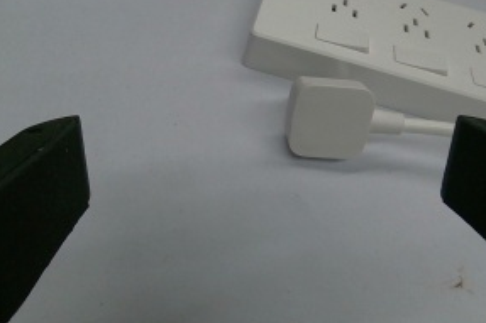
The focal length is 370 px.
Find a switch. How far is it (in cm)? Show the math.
Location: (336, 32)
Endpoints: (317, 27), (367, 41)
Apparent size = √((367 - 317)² + (41 - 27)²) = 52 px
Actual size ≈ 2.9 cm
Distance from the camera = focal length × actual size / apparent size = 370 × 2.9 / 52 = 20.6 cm
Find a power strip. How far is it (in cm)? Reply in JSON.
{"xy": [447, 61], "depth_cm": 20.4}
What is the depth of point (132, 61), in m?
0.202
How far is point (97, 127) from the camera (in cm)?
17.3
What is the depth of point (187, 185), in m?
0.163
